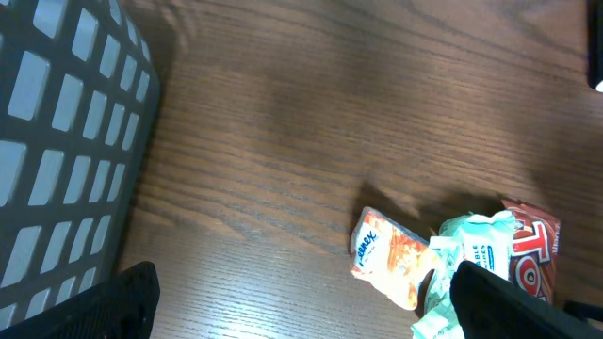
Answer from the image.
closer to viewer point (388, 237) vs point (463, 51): point (388, 237)
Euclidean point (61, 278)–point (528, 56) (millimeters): 396
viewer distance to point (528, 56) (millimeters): 276
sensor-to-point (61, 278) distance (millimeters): 175
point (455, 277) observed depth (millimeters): 94
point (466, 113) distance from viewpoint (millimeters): 270
